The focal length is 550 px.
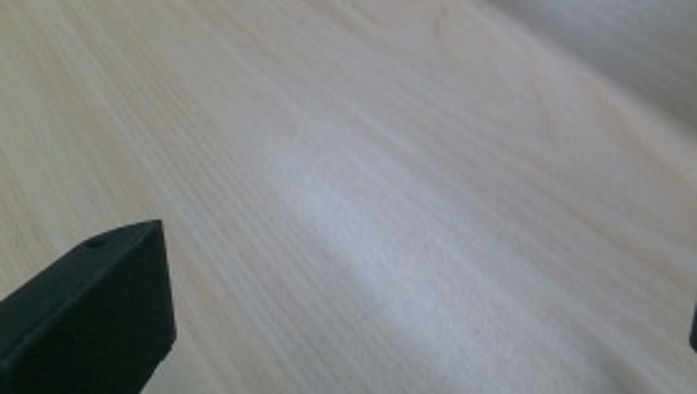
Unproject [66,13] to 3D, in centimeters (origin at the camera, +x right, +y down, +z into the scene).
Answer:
(-11.8, -7.7, 23.7)

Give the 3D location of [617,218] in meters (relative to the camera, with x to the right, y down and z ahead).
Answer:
(0.076, 0.006, 0.150)

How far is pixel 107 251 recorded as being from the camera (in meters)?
0.08

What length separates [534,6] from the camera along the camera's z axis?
0.666ft

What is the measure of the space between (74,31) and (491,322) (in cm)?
20.0

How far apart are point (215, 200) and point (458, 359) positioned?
0.09 metres

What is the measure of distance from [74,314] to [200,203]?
0.346 ft

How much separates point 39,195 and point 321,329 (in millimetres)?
106

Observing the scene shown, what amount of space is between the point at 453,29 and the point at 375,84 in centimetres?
3.9

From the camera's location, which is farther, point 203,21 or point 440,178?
point 203,21

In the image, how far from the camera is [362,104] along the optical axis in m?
0.19

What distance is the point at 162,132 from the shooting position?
191mm

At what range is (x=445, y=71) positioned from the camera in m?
0.19

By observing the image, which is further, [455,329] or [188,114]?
[188,114]

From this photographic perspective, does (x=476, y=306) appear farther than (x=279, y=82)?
No

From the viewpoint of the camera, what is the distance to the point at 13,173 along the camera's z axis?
0.19 meters

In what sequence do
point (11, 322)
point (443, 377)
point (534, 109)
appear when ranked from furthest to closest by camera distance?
point (534, 109) > point (443, 377) > point (11, 322)

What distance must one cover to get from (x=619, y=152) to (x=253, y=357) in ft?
0.40

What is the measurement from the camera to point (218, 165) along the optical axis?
0.18 meters

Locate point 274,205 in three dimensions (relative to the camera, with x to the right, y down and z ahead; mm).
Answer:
(-22, 3, 169)

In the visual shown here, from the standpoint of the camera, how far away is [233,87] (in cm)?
19.9

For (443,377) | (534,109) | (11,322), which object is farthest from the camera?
(534,109)

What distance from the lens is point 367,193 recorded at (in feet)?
0.55
